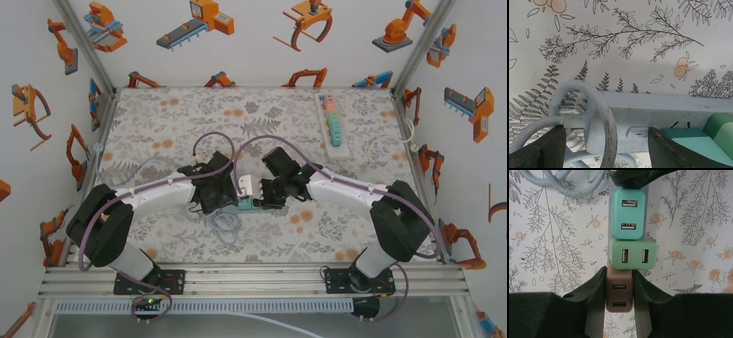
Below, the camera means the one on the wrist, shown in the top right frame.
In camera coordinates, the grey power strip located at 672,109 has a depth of 147 mm.
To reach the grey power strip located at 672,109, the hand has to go right.
